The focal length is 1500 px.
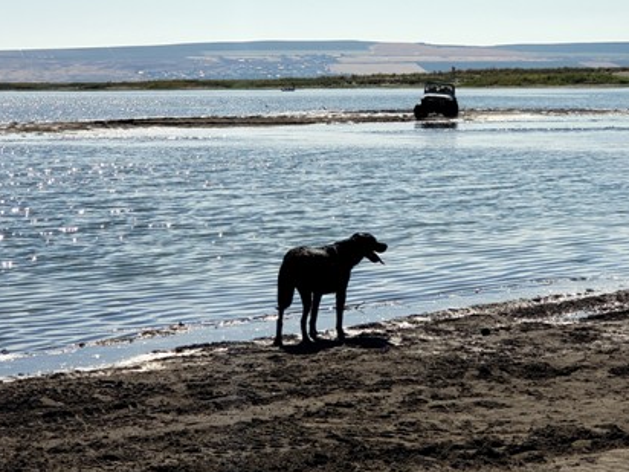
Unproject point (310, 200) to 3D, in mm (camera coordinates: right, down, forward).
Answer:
(-73, -684, 29351)

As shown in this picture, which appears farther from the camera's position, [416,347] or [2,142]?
[2,142]

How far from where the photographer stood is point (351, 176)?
3654 centimetres

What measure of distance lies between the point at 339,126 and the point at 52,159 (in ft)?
73.2

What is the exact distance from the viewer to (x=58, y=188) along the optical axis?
36372mm

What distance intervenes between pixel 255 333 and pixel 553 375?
3.75m

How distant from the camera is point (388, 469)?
25.3 ft

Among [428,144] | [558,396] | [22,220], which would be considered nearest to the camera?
[558,396]

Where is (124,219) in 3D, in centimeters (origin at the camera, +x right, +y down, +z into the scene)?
(-331, -30, 2656)

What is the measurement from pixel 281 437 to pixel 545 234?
13.1m

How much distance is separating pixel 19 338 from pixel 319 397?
15.9ft

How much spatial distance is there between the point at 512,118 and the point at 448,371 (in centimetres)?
6530

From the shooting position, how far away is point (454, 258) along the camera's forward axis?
60.7ft

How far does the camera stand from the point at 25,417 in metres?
9.41

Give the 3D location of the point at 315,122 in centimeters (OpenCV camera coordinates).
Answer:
(3, -554, 7382)

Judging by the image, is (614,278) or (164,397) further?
(614,278)

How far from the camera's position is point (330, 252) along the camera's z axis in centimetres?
1262

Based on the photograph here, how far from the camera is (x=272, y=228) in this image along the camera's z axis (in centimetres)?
2387

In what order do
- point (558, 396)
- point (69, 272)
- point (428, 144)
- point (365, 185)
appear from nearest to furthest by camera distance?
point (558, 396), point (69, 272), point (365, 185), point (428, 144)

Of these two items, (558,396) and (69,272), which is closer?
(558,396)

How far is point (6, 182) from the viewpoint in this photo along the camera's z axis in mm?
40397

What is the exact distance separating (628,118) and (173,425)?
217 feet

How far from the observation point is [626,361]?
34.7 feet
